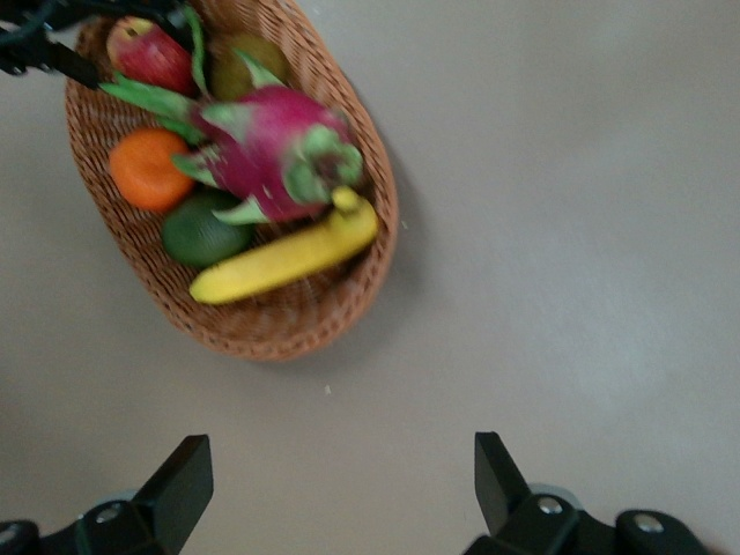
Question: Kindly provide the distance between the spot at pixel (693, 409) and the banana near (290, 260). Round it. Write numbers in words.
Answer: Thirty-seven centimetres

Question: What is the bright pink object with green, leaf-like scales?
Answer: It is a dragon fruit.

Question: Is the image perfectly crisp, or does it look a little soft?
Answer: The image looks a little soft, with fine details slightly blurred.

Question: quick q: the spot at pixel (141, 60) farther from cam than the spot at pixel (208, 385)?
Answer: No

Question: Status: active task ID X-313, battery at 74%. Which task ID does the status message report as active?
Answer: X-313

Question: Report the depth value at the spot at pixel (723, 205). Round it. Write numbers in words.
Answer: Thirty-seven centimetres

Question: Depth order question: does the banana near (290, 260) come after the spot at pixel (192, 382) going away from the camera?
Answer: No

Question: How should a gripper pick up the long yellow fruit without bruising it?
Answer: Grip gently around the middle

